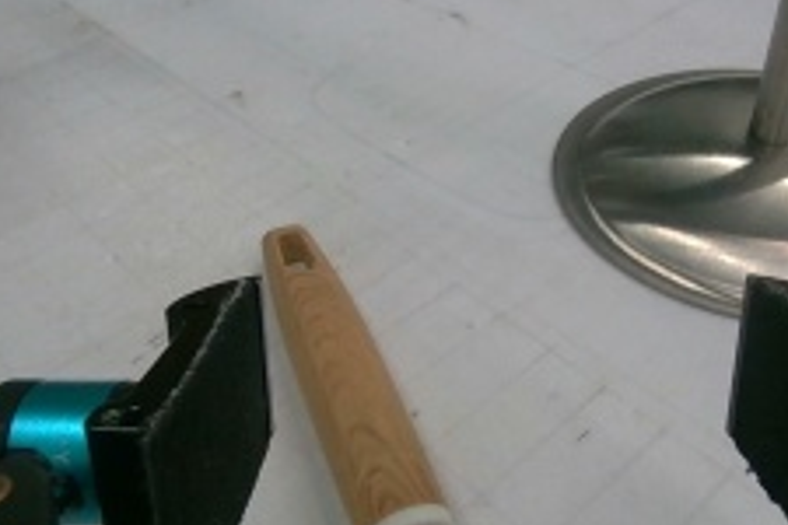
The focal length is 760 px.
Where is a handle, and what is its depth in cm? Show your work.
Position in the image: (358, 414)
Endpoints: (311, 409), (391, 374)
Size in pixels = √((391 - 311)² + (409 - 374)²) = 87 px
Physical size ≈ 2.2 cm
Distance from the camera = focal length × physical size / size in pixels = 760 × 2.2 / 87 = 19.2 cm
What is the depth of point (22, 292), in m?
0.253
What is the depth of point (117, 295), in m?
0.249
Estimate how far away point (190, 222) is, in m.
0.275
